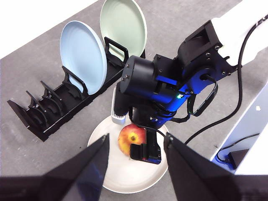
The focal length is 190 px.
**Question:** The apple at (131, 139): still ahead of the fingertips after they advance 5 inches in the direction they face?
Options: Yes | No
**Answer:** Yes

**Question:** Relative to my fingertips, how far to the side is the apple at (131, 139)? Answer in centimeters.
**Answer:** 1.4 centimeters to the left

